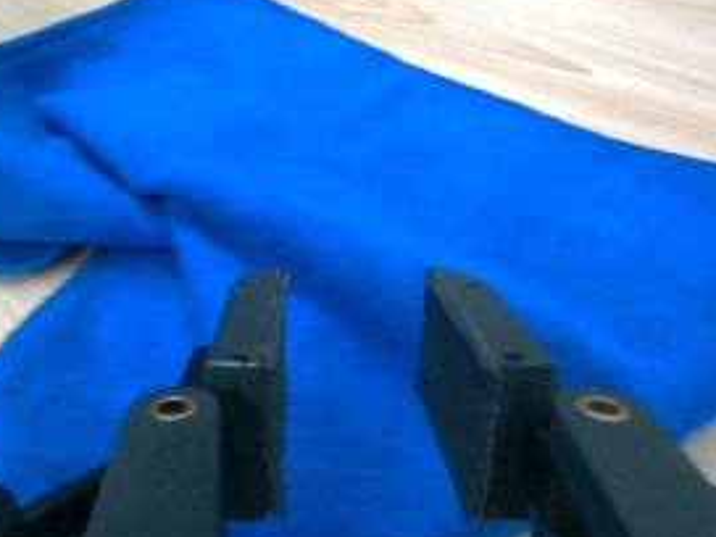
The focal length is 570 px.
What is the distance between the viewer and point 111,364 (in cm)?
16.0

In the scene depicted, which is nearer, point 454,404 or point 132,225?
point 454,404

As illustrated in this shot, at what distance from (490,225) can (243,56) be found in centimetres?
13.7

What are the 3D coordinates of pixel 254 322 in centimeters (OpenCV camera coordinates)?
(-1.5, 0.8, 8.3)

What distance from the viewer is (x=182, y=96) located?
23.0cm

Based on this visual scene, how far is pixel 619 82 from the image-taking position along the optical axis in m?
0.23

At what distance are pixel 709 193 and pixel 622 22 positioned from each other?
0.365 ft

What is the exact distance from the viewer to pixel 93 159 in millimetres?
193

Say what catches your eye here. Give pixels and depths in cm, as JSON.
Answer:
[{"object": "cloth", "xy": [409, 201], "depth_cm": 19.4}]

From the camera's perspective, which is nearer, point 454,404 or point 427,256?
point 454,404

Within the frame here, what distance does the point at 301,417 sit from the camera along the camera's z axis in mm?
150

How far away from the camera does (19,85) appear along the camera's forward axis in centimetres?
22.3

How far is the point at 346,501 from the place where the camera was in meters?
0.14

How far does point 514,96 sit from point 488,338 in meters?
0.17

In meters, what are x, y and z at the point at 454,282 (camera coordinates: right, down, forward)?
(0.016, 0.003, 0.100)

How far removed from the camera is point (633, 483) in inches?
2.26

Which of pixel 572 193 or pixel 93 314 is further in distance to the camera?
pixel 572 193

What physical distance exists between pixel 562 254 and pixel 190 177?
0.12 m
